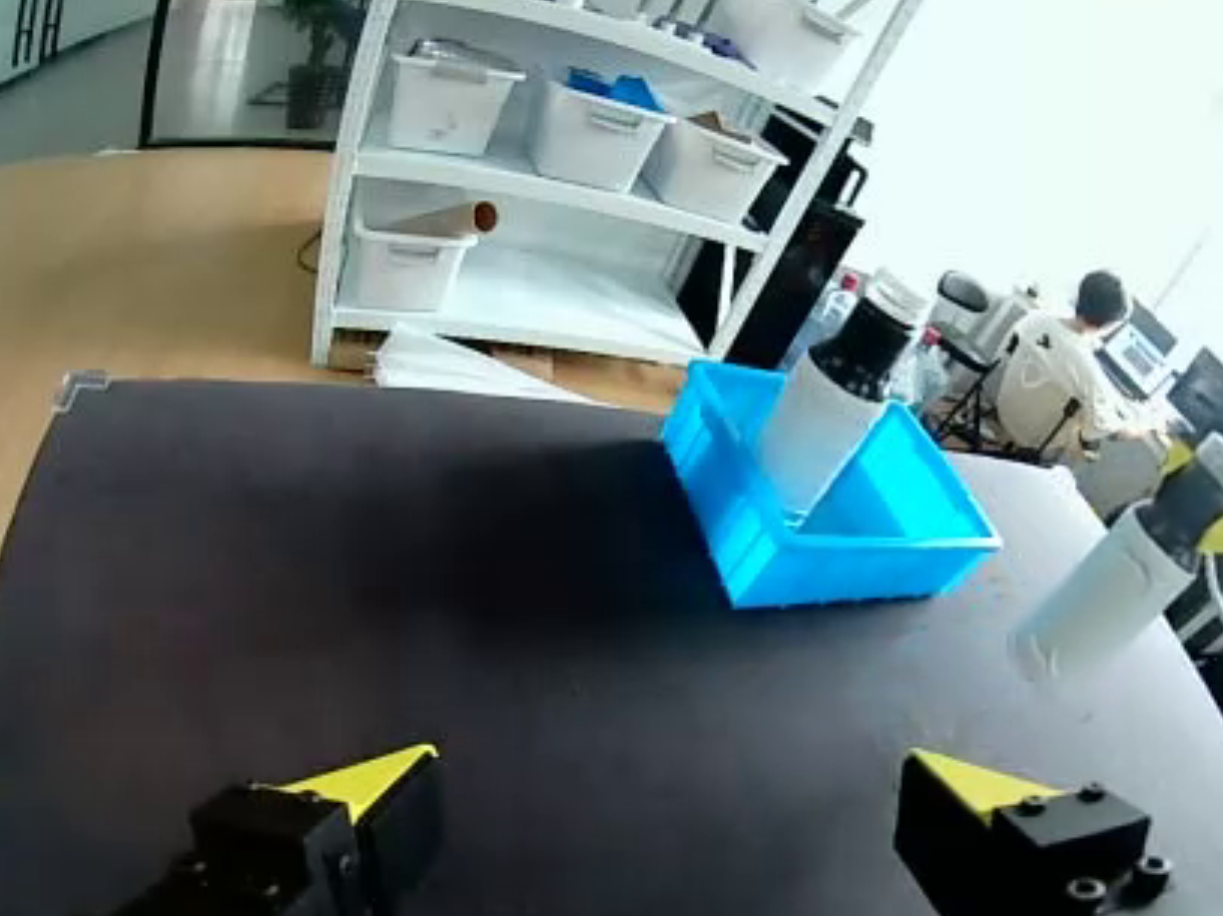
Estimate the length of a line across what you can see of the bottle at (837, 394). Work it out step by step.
True size ≈ 5.9 cm
Edge pixels: (795, 366), (875, 419)
Apparent size = √((875 - 795)² + (419 - 366)²) = 96 px
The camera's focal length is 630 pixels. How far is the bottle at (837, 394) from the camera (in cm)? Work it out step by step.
Distance from the camera = focal length × true size / apparent size = 630 × 5.9 / 96 = 38.7 cm
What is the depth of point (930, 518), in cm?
50.2
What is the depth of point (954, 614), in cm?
48.7
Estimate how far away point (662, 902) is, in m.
0.252
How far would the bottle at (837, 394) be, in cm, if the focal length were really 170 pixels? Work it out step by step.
Distance from the camera = focal length × true size / apparent size = 170 × 5.9 / 96 = 10.4 cm
